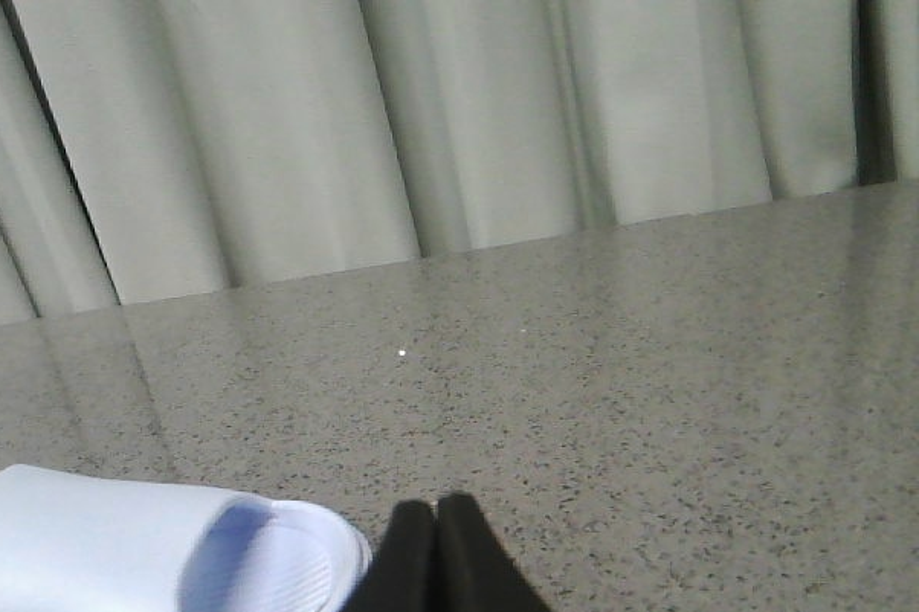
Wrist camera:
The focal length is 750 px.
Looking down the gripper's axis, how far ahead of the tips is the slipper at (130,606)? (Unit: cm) Close to 7cm.
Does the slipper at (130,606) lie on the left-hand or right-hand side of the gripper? Easy: left.
